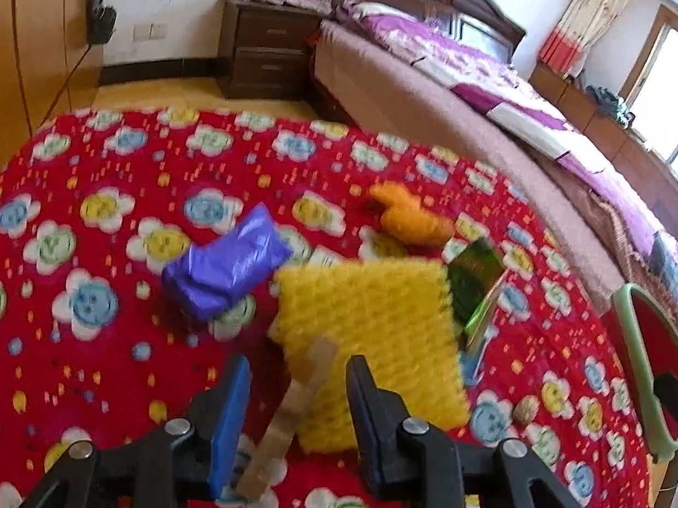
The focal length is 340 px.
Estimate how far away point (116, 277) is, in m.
0.165
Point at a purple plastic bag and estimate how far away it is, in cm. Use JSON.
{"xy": [225, 272], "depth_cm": 15.7}
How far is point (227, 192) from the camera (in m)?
0.224
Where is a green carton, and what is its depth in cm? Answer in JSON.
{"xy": [478, 283], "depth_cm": 14.6}
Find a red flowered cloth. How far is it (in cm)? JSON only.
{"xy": [88, 201], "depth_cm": 19.1}
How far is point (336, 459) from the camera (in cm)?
13.6
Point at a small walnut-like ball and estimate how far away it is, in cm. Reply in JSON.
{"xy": [525, 411], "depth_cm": 16.0}
